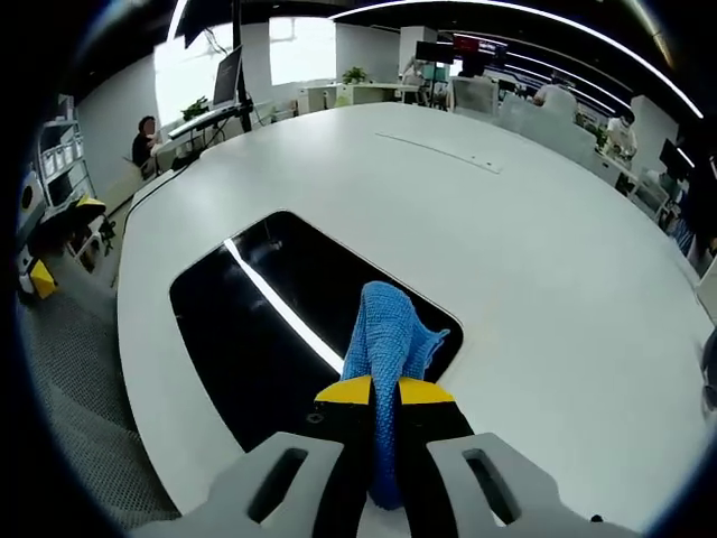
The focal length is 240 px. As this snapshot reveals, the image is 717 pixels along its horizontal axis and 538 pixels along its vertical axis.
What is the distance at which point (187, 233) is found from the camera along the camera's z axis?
9.05 inches

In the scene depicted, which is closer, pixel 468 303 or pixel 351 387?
pixel 351 387

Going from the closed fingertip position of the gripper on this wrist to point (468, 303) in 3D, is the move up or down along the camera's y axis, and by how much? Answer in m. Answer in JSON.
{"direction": "up", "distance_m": 0.032}

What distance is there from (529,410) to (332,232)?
8.64 inches

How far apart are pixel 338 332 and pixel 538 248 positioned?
224 mm

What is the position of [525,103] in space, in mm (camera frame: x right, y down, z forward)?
(634, -697, 633)

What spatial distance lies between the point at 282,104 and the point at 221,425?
521.2cm

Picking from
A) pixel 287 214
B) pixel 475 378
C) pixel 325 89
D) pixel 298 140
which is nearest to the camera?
pixel 475 378

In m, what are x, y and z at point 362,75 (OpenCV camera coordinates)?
(-0.180, -3.455, 3.092)

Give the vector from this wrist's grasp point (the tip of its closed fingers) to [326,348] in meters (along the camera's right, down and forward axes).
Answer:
(-0.039, -0.009, 0.010)

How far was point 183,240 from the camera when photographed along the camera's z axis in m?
0.222

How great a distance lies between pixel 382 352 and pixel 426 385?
2.5 cm

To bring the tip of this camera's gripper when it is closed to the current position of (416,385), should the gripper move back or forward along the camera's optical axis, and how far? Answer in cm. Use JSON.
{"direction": "back", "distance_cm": 3.7}

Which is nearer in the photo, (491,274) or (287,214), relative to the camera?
(491,274)

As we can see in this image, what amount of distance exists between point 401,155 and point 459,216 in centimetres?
20.1

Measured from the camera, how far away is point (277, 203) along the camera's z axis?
0.861 ft

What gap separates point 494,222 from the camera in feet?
0.792

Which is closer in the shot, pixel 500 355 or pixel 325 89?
pixel 500 355

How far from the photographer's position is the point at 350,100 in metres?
2.961

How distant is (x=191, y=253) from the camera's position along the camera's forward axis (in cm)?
20.5

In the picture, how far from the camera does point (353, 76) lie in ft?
10.144

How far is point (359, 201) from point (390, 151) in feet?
0.632

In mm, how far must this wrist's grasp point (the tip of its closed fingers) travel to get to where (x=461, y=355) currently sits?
46

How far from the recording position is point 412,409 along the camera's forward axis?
73 mm

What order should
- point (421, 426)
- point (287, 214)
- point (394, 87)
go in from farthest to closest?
point (394, 87) > point (287, 214) > point (421, 426)

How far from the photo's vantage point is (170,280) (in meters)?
0.178

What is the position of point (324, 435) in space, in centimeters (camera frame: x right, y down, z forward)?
(-1.5, 5.0, 5.9)
